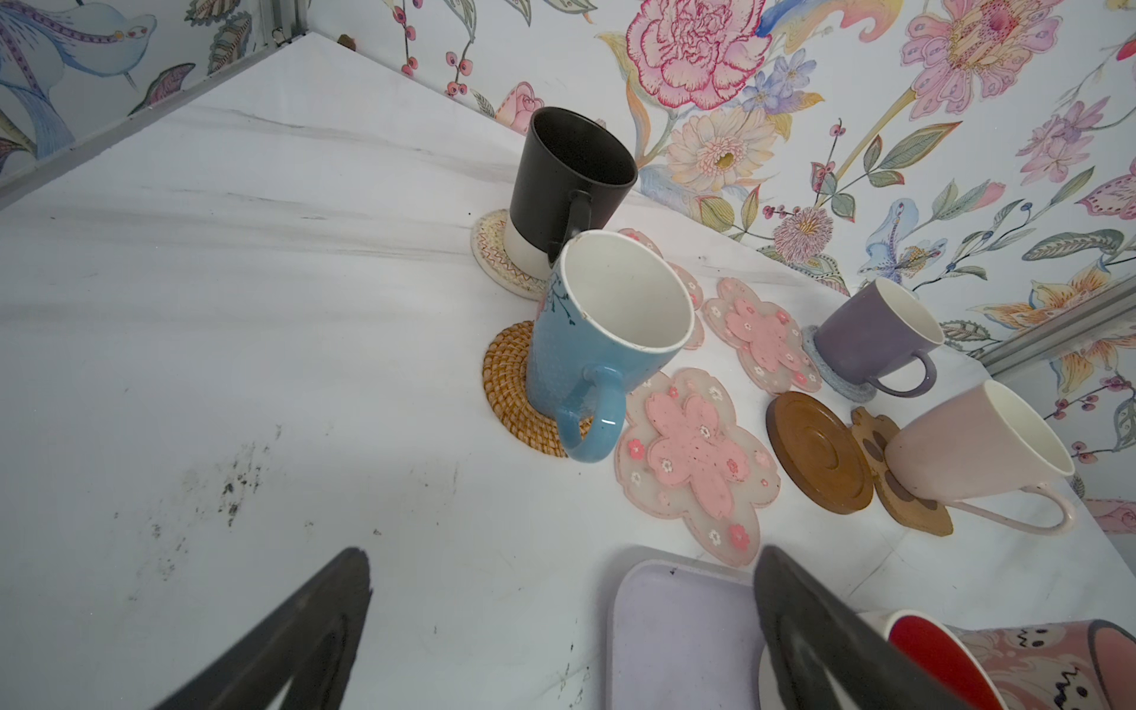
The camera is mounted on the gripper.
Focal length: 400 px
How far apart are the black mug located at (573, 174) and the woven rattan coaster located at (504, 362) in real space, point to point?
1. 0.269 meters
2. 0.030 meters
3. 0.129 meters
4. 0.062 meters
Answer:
3.
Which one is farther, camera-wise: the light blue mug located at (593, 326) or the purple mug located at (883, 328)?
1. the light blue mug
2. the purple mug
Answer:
2.
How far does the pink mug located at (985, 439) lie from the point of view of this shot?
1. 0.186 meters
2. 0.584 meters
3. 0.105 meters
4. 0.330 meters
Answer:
4.
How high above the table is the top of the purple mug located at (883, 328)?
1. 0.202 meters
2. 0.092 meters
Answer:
2.
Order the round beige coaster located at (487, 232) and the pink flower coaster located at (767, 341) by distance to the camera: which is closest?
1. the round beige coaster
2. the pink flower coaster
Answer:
1.
